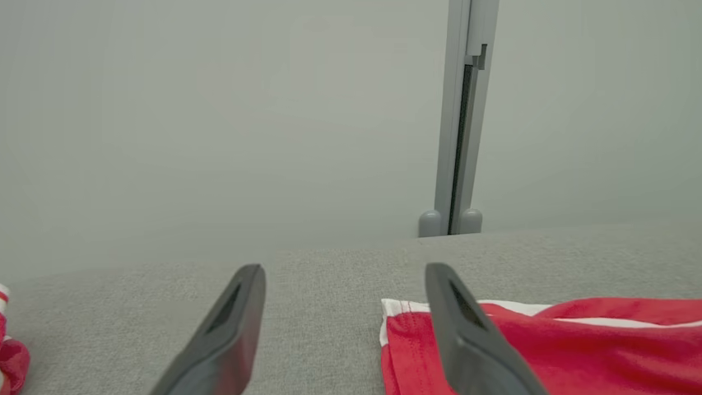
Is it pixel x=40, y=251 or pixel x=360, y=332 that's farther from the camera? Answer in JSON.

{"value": "pixel x=40, y=251"}

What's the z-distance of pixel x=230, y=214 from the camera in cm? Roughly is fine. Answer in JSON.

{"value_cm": 69}

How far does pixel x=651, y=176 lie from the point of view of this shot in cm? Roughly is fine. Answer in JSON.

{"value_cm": 72}

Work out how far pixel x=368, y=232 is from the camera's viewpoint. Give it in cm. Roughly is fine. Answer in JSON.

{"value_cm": 73}

